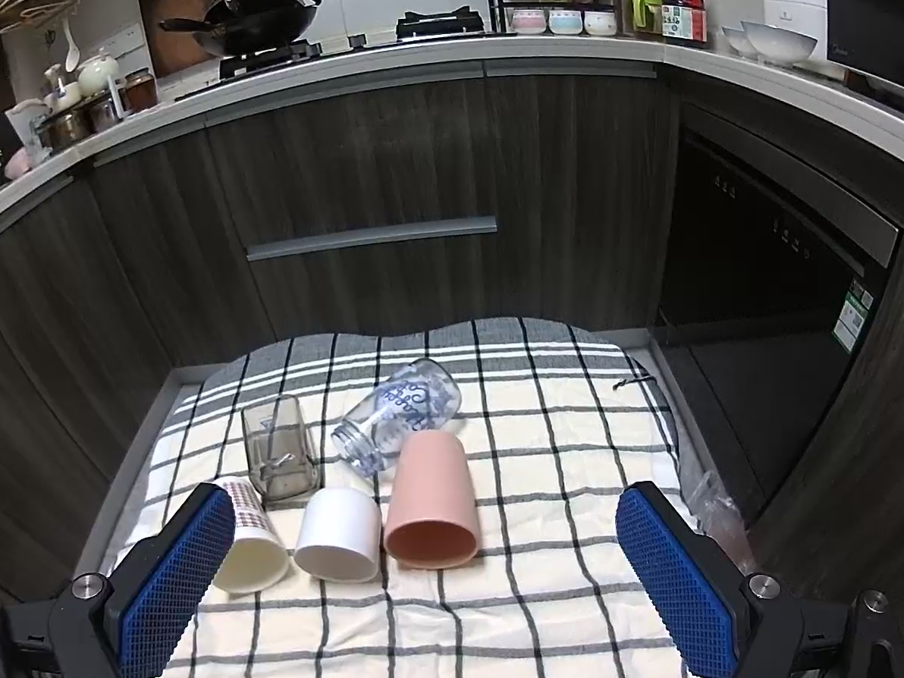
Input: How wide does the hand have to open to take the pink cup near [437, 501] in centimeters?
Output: 6.4 cm
